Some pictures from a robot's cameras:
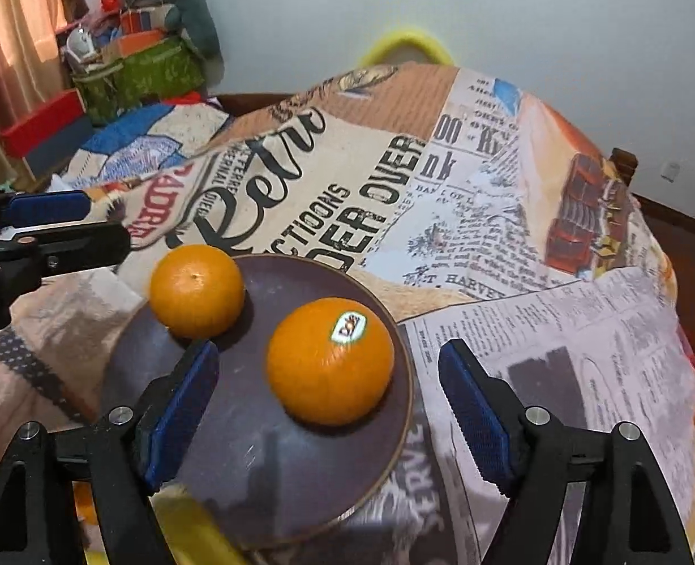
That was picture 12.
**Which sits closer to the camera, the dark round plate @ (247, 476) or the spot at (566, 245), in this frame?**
the dark round plate @ (247, 476)

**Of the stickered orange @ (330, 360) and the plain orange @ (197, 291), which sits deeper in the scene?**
the plain orange

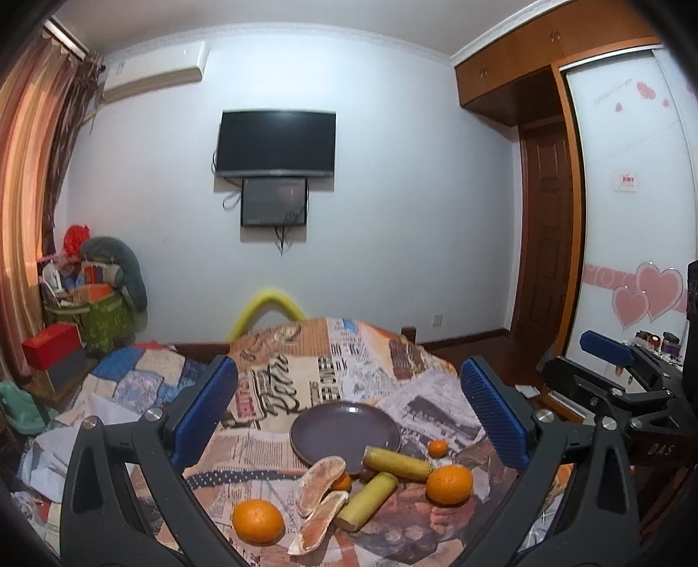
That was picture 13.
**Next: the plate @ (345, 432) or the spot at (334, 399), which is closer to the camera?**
the plate @ (345, 432)

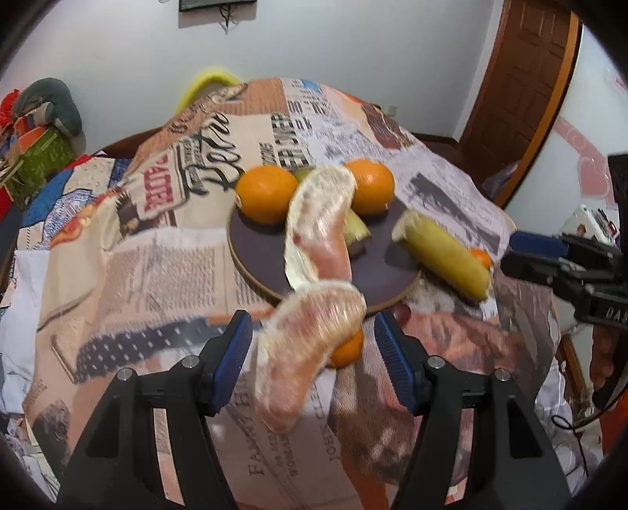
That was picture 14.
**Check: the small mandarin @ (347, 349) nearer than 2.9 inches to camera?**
no

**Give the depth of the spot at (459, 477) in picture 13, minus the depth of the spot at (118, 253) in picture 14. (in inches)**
2.8 inches

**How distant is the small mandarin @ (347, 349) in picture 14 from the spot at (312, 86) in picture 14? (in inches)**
26.2 inches

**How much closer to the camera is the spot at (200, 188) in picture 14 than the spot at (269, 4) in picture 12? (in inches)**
32.7 inches

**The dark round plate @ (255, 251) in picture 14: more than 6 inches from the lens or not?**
yes

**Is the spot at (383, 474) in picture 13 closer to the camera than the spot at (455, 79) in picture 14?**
yes

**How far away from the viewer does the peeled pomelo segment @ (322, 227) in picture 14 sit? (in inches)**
7.6 inches

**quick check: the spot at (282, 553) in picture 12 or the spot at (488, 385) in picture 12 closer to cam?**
the spot at (488, 385) in picture 12

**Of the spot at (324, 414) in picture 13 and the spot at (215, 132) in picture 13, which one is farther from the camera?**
the spot at (215, 132) in picture 13

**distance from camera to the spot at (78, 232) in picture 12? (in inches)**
4.1 inches

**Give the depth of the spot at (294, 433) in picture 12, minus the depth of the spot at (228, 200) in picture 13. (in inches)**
-50.9 inches

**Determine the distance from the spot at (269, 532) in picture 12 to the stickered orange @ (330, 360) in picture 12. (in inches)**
3.8 inches

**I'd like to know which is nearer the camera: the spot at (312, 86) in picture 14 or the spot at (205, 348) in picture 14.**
the spot at (205, 348) in picture 14

